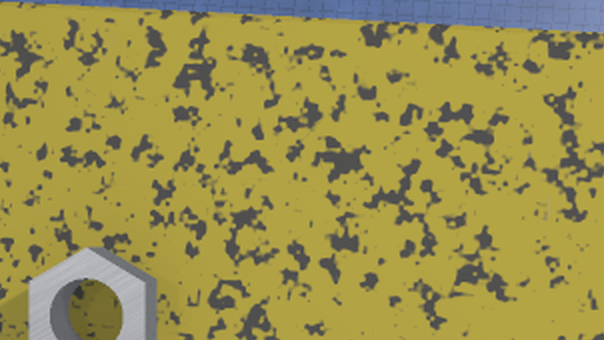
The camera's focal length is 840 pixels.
- what is distance of the point at (281, 303) to the camera
Give it in metres.
- roughly 0.28 m
- is the camera less than 0.2 m away from the nut at (57, 321)
Write 1 for yes and 0 for no.
- 0
- How far away does the point at (439, 111) sit from the point where this was shot in metres?
- roughly 0.28 m
- Estimate the true distance between the point at (509, 165) and the nut at (57, 321). Give it in metres.
- roughly 0.16 m
- How far is the point at (439, 333) located from the point at (551, 297) in metres?
- roughly 0.04 m
- Work out how far the point at (439, 333) is from the camera's viewpoint. Give it in metres.
- roughly 0.28 m
- Looking at this photo, what's the depth of the point at (509, 165) in metres?
- roughly 0.28 m
- Give me the direct distance from the point at (525, 83) to the point at (281, 303). Give it in metres.
- roughly 0.11 m
